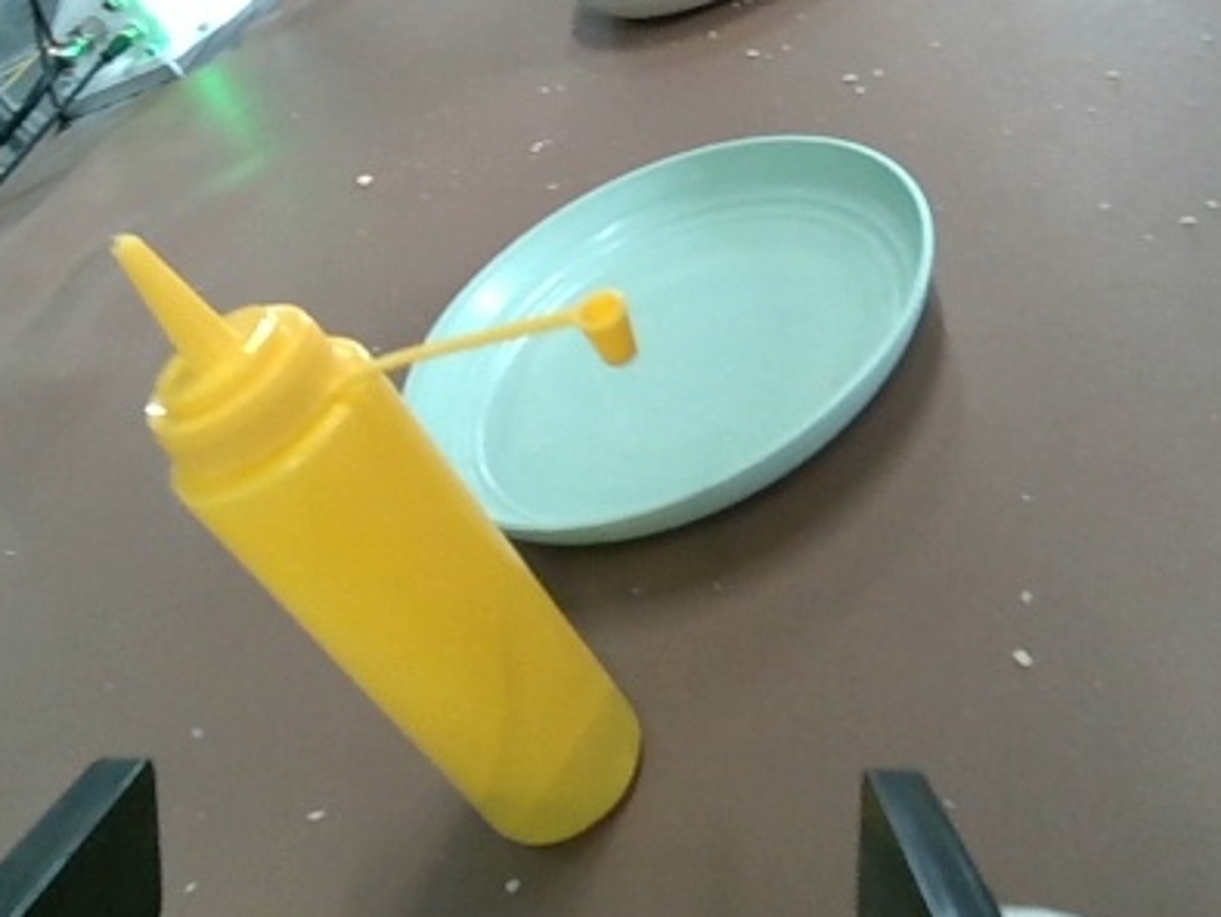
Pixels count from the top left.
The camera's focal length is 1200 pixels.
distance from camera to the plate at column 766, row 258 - 44.2 centimeters
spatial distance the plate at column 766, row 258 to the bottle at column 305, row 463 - 25.2 centimeters
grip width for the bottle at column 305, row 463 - 4.4 centimeters
